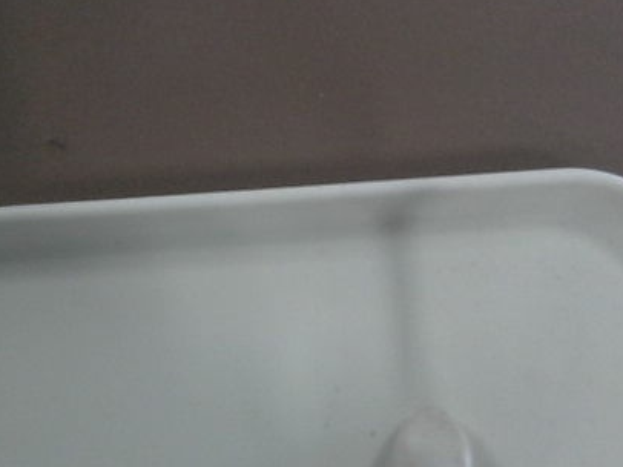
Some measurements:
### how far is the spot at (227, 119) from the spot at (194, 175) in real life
Roughly 1.5 centimetres

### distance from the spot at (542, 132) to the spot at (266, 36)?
Roughly 6.9 centimetres

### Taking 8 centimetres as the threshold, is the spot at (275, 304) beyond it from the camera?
Yes

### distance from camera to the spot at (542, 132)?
Roughly 16.5 centimetres

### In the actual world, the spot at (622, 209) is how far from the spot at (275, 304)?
Roughly 8.0 centimetres

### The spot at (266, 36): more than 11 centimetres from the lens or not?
Yes

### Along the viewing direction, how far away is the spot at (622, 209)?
Roughly 15.4 centimetres

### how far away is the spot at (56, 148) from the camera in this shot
Roughly 16.7 centimetres

